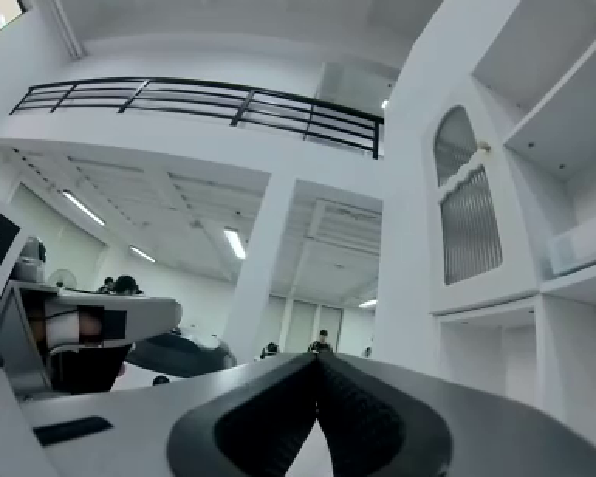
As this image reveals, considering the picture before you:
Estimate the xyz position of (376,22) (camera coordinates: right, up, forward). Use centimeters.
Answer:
(139.1, 405.8, 329.9)

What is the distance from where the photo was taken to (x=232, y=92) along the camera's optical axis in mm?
2619

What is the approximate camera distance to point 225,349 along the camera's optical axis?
35.12 inches

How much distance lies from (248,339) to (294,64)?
401.2cm

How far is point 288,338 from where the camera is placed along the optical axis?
23.252ft

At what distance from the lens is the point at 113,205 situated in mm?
3919

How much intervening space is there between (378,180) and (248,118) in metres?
1.564

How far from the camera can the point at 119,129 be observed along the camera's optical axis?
202.1cm

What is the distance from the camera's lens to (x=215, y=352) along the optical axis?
0.789m

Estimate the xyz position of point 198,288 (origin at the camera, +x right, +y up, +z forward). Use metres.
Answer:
(-3.002, -1.513, 6.818)

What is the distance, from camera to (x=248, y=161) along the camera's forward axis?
1.942 m

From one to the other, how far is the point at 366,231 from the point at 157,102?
10.156 ft

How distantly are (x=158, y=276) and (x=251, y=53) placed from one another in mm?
6406

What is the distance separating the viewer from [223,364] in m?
0.794

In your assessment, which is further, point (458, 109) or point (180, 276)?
point (180, 276)

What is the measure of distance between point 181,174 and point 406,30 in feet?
15.299

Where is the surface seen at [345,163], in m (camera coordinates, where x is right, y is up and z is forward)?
(0.424, 0.675, 2.013)

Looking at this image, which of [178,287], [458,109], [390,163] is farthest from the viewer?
[178,287]

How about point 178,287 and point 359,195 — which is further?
point 178,287

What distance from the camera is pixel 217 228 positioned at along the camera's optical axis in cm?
384.0

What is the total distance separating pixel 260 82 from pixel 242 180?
2.090 m

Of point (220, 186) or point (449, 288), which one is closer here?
point (449, 288)

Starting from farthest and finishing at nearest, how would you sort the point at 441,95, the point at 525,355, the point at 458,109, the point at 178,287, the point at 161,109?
1. the point at 178,287
2. the point at 161,109
3. the point at 441,95
4. the point at 458,109
5. the point at 525,355
